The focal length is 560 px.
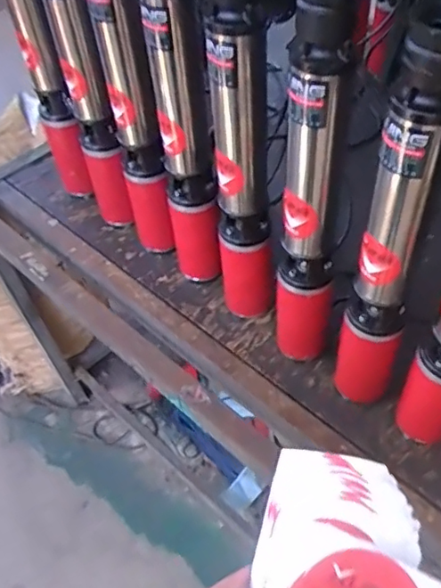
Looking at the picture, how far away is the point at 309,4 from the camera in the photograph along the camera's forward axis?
0.47 metres

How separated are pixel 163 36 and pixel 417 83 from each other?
331 mm

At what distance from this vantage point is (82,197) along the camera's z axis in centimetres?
113.1

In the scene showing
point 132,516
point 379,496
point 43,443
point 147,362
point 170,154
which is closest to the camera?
point 379,496

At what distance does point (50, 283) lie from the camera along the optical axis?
1.04m

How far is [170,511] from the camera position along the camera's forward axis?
1.49m

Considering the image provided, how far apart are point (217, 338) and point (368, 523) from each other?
1.938ft

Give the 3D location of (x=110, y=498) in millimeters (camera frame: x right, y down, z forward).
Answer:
(-296, 552, 1531)

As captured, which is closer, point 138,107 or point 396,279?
point 396,279

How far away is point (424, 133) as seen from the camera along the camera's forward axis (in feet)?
1.51

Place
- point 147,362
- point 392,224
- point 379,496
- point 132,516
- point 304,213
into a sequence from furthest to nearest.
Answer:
1. point 132,516
2. point 147,362
3. point 304,213
4. point 392,224
5. point 379,496

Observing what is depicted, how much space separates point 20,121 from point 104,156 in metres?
0.53

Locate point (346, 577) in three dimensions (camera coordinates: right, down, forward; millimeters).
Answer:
(65, 147, 284)

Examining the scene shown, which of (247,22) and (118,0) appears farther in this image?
(118,0)

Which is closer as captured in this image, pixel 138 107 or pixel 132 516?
pixel 138 107

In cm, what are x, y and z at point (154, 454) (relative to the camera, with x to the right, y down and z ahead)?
(-18.7, 46.2, 162.2)

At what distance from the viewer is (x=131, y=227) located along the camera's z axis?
3.455ft

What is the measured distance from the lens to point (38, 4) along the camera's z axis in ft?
2.74

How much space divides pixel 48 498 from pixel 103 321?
2.718 ft

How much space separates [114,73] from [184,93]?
0.347 feet

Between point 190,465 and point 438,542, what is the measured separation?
997 mm

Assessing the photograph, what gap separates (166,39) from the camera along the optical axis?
25.94 inches

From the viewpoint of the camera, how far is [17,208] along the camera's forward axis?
1.09m
